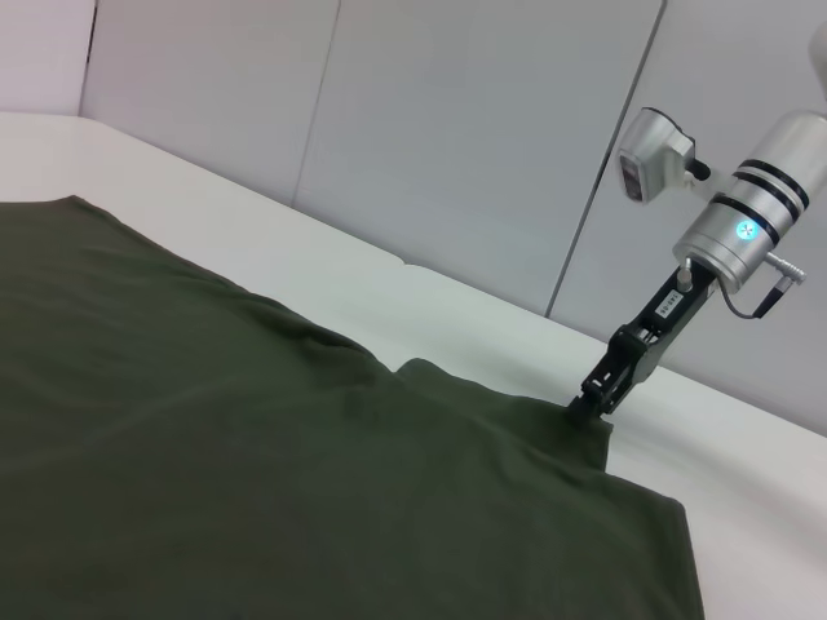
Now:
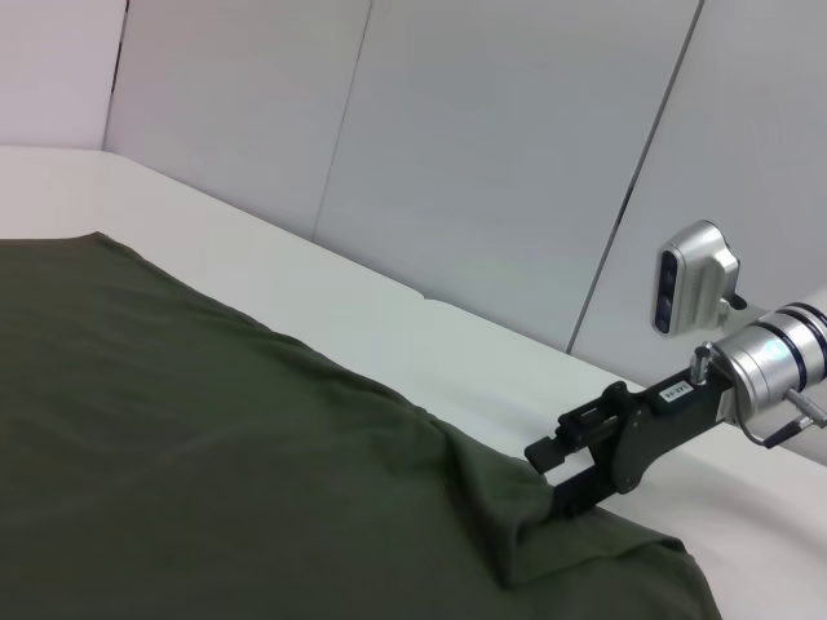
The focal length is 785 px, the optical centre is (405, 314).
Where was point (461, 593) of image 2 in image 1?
[431, 539]
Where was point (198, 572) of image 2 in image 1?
[170, 518]
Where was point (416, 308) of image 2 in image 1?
[396, 272]
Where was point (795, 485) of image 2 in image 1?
[765, 442]
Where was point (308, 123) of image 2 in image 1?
[286, 88]
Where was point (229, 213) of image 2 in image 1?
[208, 179]
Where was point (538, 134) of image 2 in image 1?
[516, 98]
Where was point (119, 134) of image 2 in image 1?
[96, 100]
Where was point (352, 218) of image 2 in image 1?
[331, 184]
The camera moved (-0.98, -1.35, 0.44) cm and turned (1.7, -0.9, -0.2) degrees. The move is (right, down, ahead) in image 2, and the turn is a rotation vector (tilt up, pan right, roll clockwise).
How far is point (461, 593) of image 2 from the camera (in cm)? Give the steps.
Same point in image 1: (431, 539)
Lens distortion: small
Without the rotation = (431, 539) rotated by (-1.7, 0.9, 0.2) degrees = (443, 565)
Parallax in y = 565 - 593 = -28 px
Pixels from centre = 565 - 314 = 251 px
Depth = (focal length * move down - pixels from centre * move ahead) / parallax = (785 * (-1.35) - 251 * 0.44) / (-28) = (-1059.75 - 110.44) / (-28) = -1170.19 / (-28) = 41.8 cm
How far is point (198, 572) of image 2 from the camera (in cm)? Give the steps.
Same point in image 1: (170, 518)
Lens distortion: small
Without the rotation = (170, 518) rotated by (-1.7, 0.9, 0.2) degrees = (181, 541)
Parallax in y = 541 - 572 = -31 px
Pixels from centre = 541 - 314 = 227 px
Depth = (focal length * move down - pixels from centre * move ahead) / parallax = (785 * (-1.35) - 227 * 0.44) / (-31) = (-1059.75 - 99.88) / (-31) = -1159.63 / (-31) = 37.4 cm
